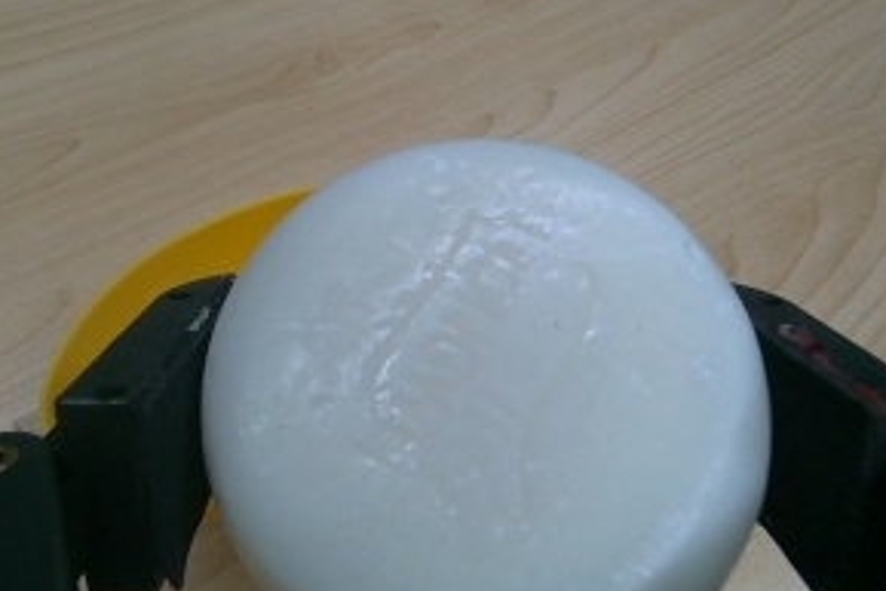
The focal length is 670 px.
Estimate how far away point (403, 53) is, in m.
0.295
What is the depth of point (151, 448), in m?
0.067
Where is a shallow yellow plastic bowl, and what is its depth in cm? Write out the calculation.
Position in the image: (210, 252)
Endpoints: (44, 386), (268, 199)
Apparent span = √((268 − 44)² + (386 − 199)²) = 292 px
Physical span ≈ 7.0 cm
Depth = focal length × physical span ÷ apparent span = 670 × 7.0 ÷ 292 = 16.1 cm
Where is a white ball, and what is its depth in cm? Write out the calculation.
Position in the image: (485, 396)
Endpoints: (206, 395), (764, 395)
Apparent span = 764 − 206 = 558 px
Physical span ≈ 6.2 cm
Depth = focal length × physical span ÷ apparent span = 670 × 6.2 ÷ 558 = 7.4 cm
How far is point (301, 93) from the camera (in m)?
0.277
